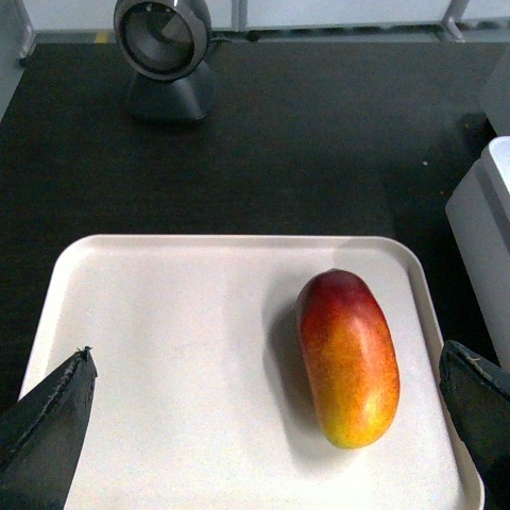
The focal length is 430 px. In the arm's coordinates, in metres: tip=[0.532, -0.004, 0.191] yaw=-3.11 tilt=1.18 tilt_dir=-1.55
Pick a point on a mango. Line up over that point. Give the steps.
Mango: at (347, 357)
Spot straight below the gripper: (241, 499)
Error right in the picture: about 0.066 m
Error up in the picture: about 0.068 m
Picture right, in the arm's axes = (cos(yaw), sin(yaw)) = (cos(-3.11), sin(-3.11)) = (-1.000, -0.032)
Picture up, in the arm's axes = (-sin(yaw), cos(yaw)) = (0.032, -1.000)
Move = error right * picture right + error up * picture up = 0.066 * (-1.000, -0.032) + 0.068 * (0.032, -1.000) = (-0.064, -0.070) m
New position = tip + move = (0.532, -0.004) + (-0.064, -0.070) = (0.468, -0.074) m
Distance to move = sqrt((-0.064)^2 + (-0.070)^2) = 0.095 m
Lined up before the move (within 0.02 m)? 0.095 >= 0.02, so no
